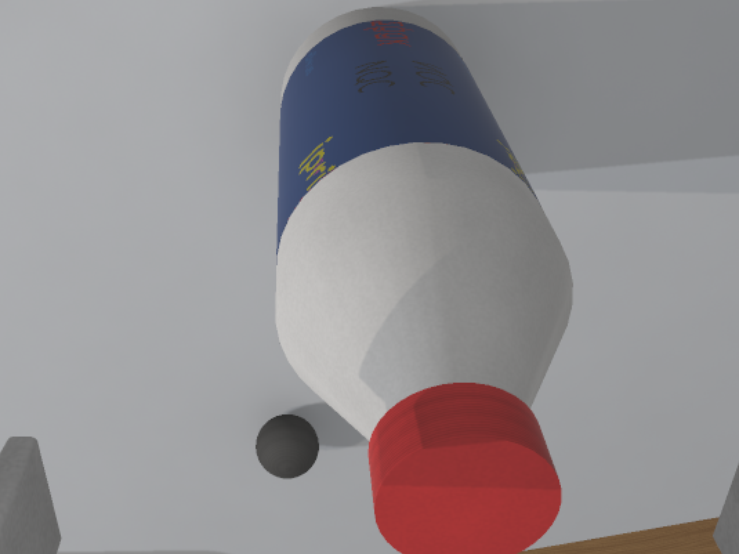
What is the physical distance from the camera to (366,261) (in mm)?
161

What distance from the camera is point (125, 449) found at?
1.194ft

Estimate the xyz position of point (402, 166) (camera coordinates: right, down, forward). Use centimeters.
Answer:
(0.7, -2.2, 17.2)

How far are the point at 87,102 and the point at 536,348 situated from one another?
187mm

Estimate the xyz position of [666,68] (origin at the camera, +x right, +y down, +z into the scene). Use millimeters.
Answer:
(98, -69, 291)

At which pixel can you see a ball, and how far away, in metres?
(288, 446), 0.339 metres

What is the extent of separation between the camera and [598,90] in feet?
0.961

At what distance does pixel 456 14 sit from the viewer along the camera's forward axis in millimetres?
275

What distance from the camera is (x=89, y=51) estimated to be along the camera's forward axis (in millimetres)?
270

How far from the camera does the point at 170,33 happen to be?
0.270m

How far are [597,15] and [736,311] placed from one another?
139 millimetres

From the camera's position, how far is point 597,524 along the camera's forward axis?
41.0cm

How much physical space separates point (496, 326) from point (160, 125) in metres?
0.173

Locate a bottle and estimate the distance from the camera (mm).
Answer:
(419, 285), 155 mm

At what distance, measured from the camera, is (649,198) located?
317 millimetres
